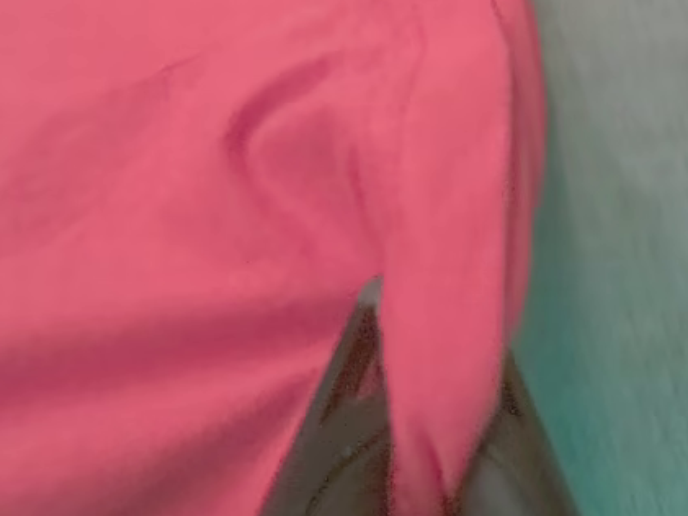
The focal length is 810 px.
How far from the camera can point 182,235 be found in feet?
0.491

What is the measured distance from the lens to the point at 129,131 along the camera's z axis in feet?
0.550

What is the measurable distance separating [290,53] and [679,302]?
0.087 m

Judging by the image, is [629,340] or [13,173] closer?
[629,340]

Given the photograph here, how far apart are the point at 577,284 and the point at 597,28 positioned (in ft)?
0.179

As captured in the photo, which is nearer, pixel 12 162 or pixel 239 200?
pixel 239 200

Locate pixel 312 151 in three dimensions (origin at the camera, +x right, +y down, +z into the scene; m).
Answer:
(-0.006, -0.019, 0.146)

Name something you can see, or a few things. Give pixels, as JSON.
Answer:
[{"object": "hem", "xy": [427, 464]}]

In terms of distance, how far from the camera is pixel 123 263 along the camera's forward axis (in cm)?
14.9

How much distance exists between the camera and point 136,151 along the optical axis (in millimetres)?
164

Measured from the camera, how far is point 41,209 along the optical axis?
0.534ft

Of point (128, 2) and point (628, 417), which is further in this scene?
point (128, 2)

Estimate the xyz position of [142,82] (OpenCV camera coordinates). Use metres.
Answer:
(-0.043, -0.038, 0.178)

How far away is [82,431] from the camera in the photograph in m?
0.137

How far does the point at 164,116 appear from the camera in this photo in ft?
0.546

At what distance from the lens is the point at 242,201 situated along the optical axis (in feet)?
0.487

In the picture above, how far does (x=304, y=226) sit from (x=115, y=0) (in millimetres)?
92

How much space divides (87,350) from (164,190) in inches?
1.30
